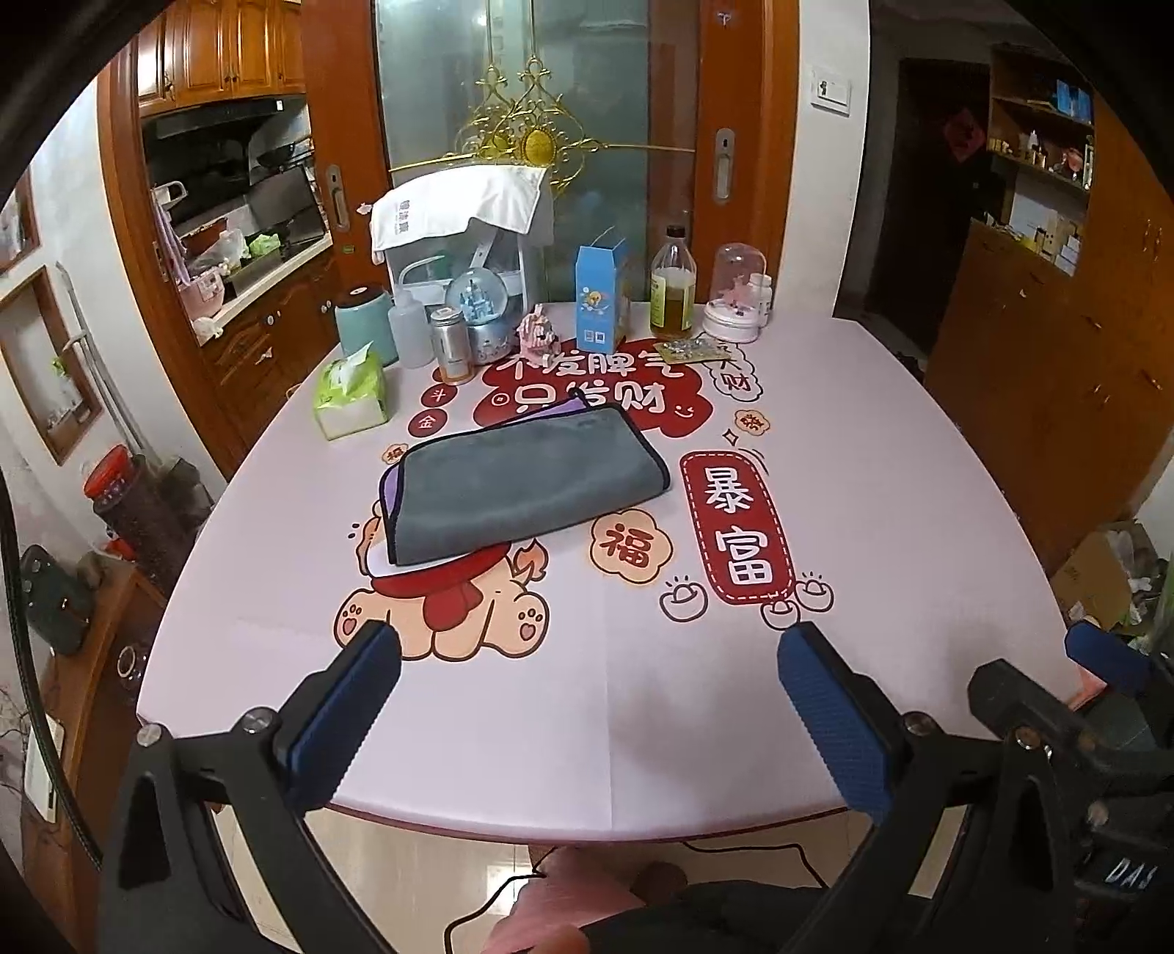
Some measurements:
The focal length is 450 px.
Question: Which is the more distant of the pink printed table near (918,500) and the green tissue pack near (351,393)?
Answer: I think the green tissue pack.

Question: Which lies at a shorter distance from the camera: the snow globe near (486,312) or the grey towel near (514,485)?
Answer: The nearer one is the grey towel.

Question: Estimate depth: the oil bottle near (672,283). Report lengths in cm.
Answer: Roughly 66.5 cm.

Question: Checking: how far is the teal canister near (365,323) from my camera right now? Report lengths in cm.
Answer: 64.4 cm, roughly.

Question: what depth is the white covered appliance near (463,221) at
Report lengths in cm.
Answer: Estimated at 59.2 cm.

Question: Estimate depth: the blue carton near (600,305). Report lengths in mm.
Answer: I'd estimate 650 mm.

